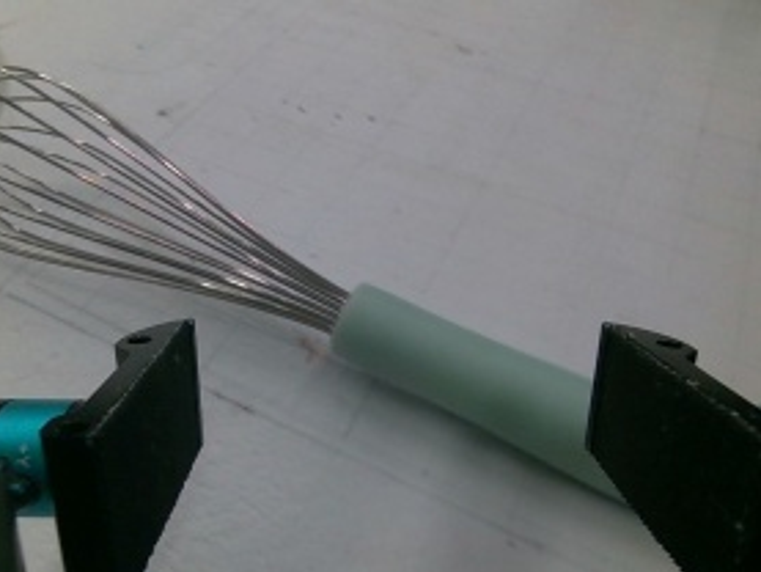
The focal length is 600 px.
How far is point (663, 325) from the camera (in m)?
0.190
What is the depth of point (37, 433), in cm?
7.5
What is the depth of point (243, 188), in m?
0.225
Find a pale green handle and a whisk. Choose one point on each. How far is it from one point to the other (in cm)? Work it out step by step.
Pale green handle: at (490, 383), depth ≈ 15.3 cm
Whisk: at (53, 182), depth ≈ 22.4 cm
Gap across the image ≈ 16.2 cm
Depth gap = 22.4 − 15.3 = 7.1 cm
Straight-line distance = √(gap across the image² + depth gap²) = √(16.2² + 7.1²) = 17.7 cm
